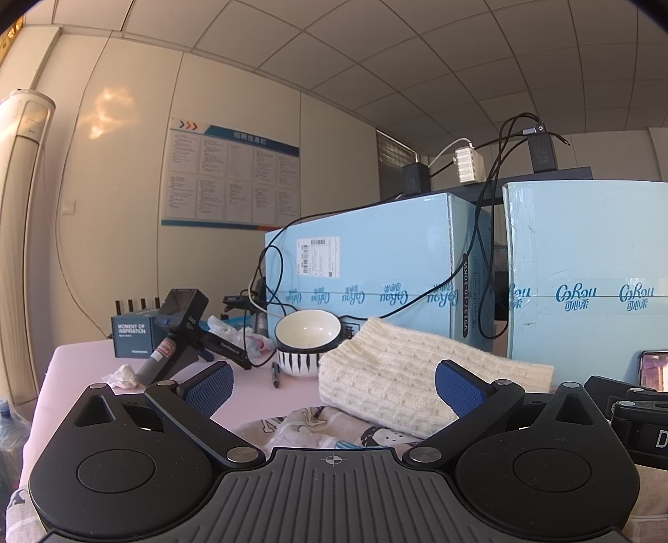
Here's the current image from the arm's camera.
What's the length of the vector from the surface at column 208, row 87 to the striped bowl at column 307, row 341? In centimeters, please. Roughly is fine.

231 cm

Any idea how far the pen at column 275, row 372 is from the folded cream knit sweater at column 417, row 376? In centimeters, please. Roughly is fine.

27 cm

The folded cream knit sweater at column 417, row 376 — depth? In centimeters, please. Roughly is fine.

29 cm

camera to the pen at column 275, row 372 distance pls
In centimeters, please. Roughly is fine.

49 cm

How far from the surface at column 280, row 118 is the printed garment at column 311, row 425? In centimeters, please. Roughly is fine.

268 cm

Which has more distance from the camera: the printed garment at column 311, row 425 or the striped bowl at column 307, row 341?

the striped bowl

